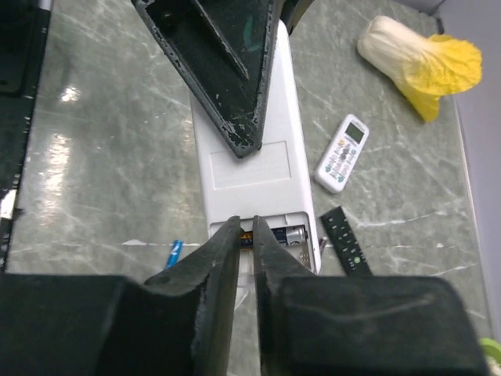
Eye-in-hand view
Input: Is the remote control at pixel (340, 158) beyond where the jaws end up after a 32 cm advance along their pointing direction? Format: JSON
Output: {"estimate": false}
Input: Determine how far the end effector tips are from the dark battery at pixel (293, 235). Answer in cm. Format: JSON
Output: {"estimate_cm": 2.4}
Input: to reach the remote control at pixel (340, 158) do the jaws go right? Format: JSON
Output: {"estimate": true}
